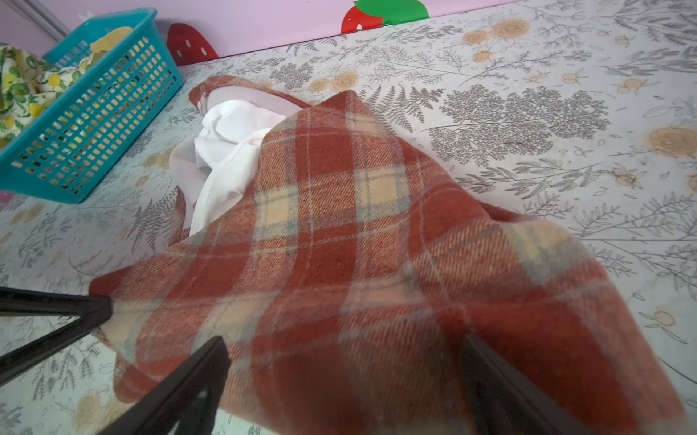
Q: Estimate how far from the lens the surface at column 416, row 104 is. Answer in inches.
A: around 11.4 inches
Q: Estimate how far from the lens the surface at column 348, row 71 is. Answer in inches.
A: around 14.0 inches
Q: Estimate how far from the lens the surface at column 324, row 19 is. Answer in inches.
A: around 17.0 inches
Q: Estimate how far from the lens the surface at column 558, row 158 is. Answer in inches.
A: around 8.5 inches
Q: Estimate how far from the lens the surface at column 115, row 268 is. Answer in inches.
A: around 12.1 inches
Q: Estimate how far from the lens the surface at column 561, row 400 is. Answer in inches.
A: around 3.2 inches
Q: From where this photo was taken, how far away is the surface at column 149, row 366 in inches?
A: around 6.5 inches
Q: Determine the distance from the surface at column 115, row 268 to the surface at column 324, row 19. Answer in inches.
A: around 18.7 inches
